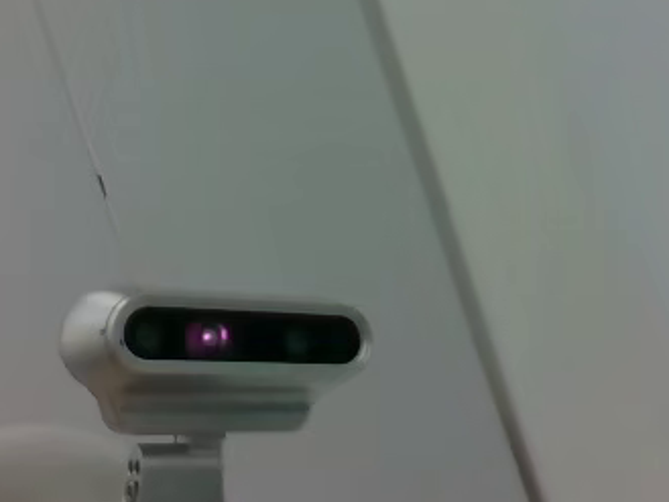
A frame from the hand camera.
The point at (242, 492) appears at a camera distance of 1.472 meters.
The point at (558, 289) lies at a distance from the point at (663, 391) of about 0.186 meters.
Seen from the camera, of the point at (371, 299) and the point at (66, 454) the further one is the point at (371, 299).
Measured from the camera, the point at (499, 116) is 1.188 meters away.
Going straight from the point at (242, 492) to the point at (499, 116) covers 0.569 meters.
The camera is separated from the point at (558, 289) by 1.194 meters.
